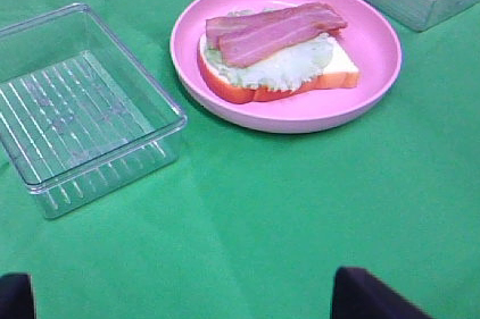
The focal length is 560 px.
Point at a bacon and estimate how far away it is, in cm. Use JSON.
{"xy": [246, 39], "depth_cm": 52.1}
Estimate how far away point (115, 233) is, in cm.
42.7
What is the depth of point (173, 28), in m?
0.539
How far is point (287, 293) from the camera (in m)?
0.392
